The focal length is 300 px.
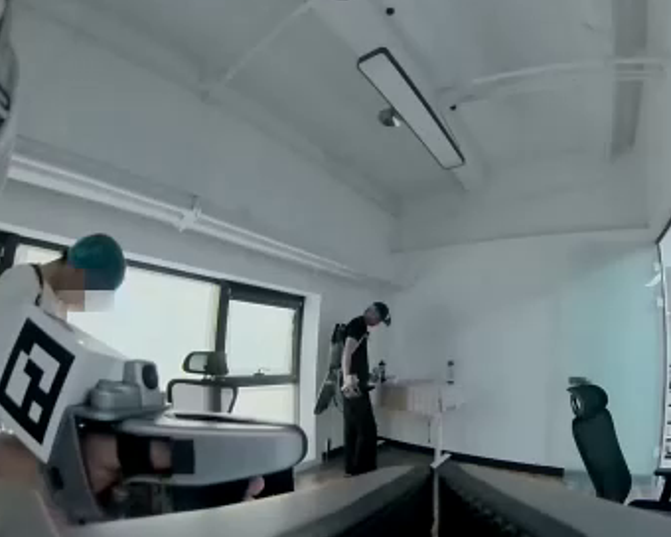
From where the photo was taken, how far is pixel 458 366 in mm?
2988

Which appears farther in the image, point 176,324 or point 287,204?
point 287,204

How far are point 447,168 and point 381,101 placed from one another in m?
0.863

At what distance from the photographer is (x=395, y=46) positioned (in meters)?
1.928

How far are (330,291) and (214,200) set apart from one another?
159.8 centimetres

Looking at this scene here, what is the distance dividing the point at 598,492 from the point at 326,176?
356.7 centimetres

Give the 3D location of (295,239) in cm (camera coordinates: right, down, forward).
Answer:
(-35.3, -24.9, 273.8)

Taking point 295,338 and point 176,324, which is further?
point 295,338

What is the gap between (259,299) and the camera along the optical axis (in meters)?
3.173

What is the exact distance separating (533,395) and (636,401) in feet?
3.400

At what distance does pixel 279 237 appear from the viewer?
2512 millimetres

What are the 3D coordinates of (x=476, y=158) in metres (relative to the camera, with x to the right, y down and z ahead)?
(1.528, -1.324, 3.123)

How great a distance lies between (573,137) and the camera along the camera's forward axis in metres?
2.408

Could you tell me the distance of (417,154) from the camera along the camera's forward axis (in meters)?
3.246

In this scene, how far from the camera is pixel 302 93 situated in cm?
265.0

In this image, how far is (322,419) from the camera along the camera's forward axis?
3.135m

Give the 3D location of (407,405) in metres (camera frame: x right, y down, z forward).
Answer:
(0.669, 1.385, 2.744)

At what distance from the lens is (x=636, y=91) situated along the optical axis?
1592mm

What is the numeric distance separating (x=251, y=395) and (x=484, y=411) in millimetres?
2456

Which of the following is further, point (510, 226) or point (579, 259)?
point (510, 226)

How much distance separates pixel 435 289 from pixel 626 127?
283.4 centimetres
